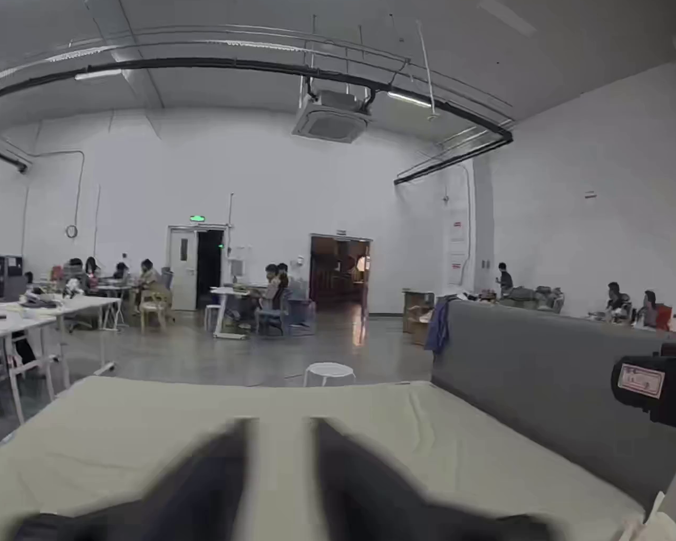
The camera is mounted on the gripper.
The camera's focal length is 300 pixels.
In this image, is the point at (181, 124) over 14 meters away from the camera? (Y/N)
Answer: N
Compared with the point at (376, 444), is the point at (159, 74) farther from the camera? (Y/N)
Answer: Y
Given the point at (120, 144) and the point at (148, 416), return the one farther from the camera. Answer in a sentence.
Answer: The point at (120, 144) is deeper.
In terms of distance from the camera, does the point at (59, 180) exceed the point at (124, 424)? (Y/N)
Answer: Y
